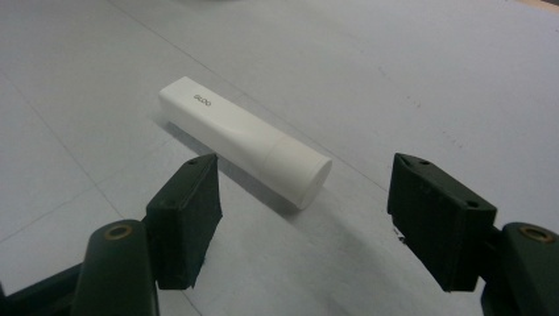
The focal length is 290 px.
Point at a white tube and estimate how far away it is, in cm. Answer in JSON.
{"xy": [278, 161], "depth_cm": 11.8}
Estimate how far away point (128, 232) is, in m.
0.06
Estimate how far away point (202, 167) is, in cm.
8.3
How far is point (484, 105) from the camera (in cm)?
18.5
